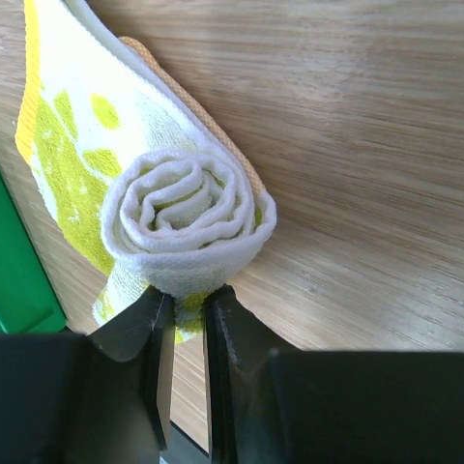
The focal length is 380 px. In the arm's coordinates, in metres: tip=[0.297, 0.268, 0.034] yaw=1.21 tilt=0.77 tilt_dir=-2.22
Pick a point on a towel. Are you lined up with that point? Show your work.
Towel: at (151, 192)
Spot straight below the gripper: (225, 250)
Gap right in the picture ≈ 0.000 m
Gap up in the picture ≈ 0.046 m
Picture right, in the arm's axes = (cos(yaw), sin(yaw)) = (cos(1.21), sin(1.21)) = (0.353, 0.936)
Picture up, in the arm's axes = (-sin(yaw), cos(yaw)) = (-0.936, 0.353)
Move = gap right * picture right + gap up * picture up = 0.000 * (0.353, 0.936) + 0.046 * (-0.936, 0.353) = (-0.043, 0.016) m
Target = tip + move = (0.297, 0.268) + (-0.043, 0.016) = (0.254, 0.284) m
Length of the move = sqrt((-0.043)^2 + 0.016^2) = 0.046 m
Lined up (within 0.02 m)? 0.046 >= 0.02, so no
